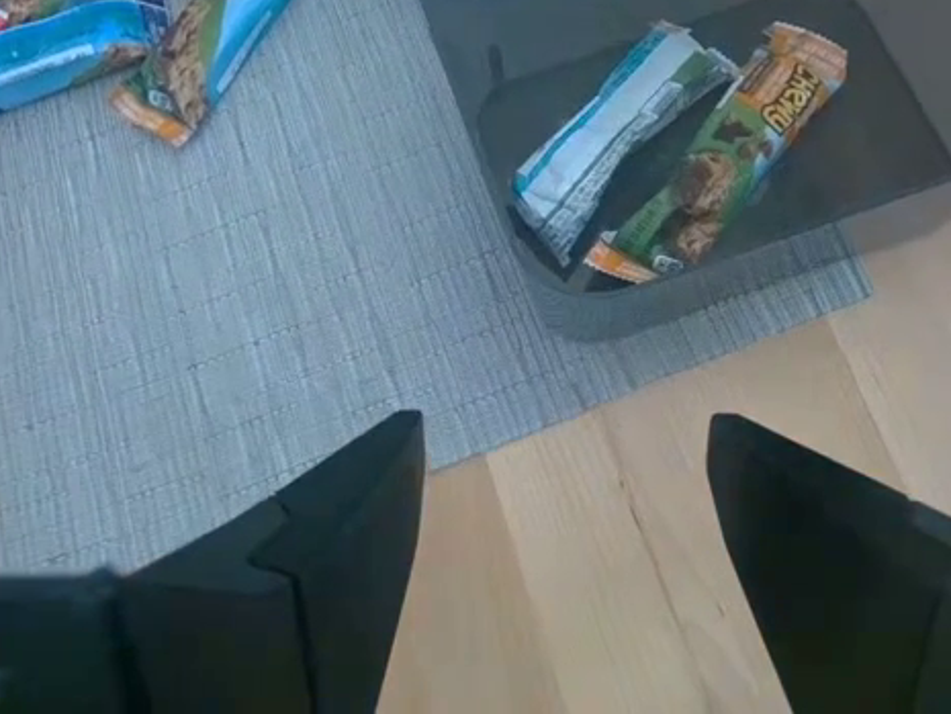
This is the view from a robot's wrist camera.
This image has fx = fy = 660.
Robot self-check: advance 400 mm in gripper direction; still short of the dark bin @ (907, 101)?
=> no
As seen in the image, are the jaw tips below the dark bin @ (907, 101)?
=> yes
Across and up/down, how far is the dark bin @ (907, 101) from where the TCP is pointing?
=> 158 mm to the right; 56 mm up
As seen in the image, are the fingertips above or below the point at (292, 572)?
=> above
